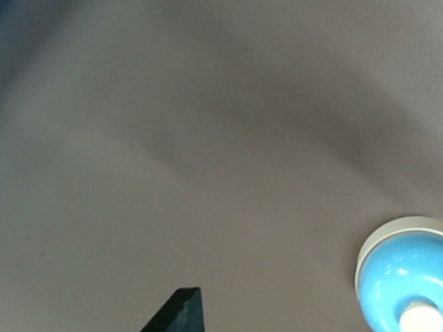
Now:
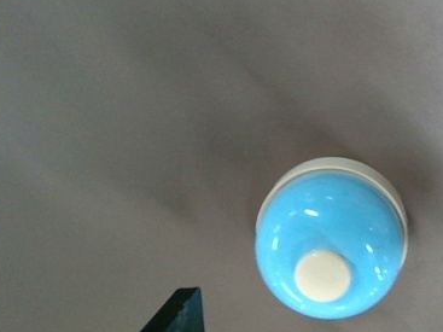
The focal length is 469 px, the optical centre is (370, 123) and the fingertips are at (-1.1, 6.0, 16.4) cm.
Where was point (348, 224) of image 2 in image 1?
[434, 278]
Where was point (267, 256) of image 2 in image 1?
[372, 307]
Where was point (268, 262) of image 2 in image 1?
[373, 312]
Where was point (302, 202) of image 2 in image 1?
[394, 262]
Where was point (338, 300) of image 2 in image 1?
out of view
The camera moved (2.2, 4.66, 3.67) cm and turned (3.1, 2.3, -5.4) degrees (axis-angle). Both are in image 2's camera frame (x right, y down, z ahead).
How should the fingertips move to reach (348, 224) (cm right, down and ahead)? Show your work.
In image 1: (434, 278)
Lens distortion: small
With the camera's turn undone = (434, 278) rotated by (-3.1, -2.3, 5.4) degrees = (400, 311)
Parallax in y = 311 - 224 = 87 px
Pixels from centre = 311 - 123 = 188 px
Depth = (focal length · move down - pixels from centre · move ahead) / parallax = (469 · 4.66 - 188 · 3.67) / 87 = (2185.54 - 689.96) / 87 = 1495.58 / 87 = 17.2 cm
Right of the camera = (x - centre x) · depth / focal length = (348 - 370) · 17.2 / 469 = -0.8 cm
Down from the camera = (y - centre y) · depth / focal length = (224 - 123) · 17.2 / 469 = 3.7 cm
Offset = (right, down, depth) - fingertips = (-0.8, 3.7, 17.2) - (-1.1, 6.0, 16.4) = (0.3, -2.3, 0.8) cm
Between the fingers? no
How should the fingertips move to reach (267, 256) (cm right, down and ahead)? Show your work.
In image 1: (372, 307)
Lens distortion: small
With the camera's turn undone = (372, 307) rotated by (-3.1, -2.3, 5.4) degrees = (334, 336)
Parallax in y = 336 - 256 = 80 px
Pixels from centre = 336 - 123 = 213 px
Depth = (focal length · move down - pixels from centre · move ahead) / parallax = (469 · 4.66 - 213 · 3.67) / 80 = (2185.54 - 781.71) / 80 = 1403.83 / 80 = 17.5 cm
Right of the camera = (x - centre x) · depth / focal length = (267 - 370) · 17.5 / 469 = -3.8 cm
Down from the camera = (y - centre y) · depth / focal length = (256 - 123) · 17.5 / 469 = 5.0 cm
Offset = (right, down, depth) - fingertips = (-3.8, 5.0, 17.5) - (-1.1, 6.0, 16.4) = (-2.7, -1.0, 1.1) cm
Between the fingers? maybe
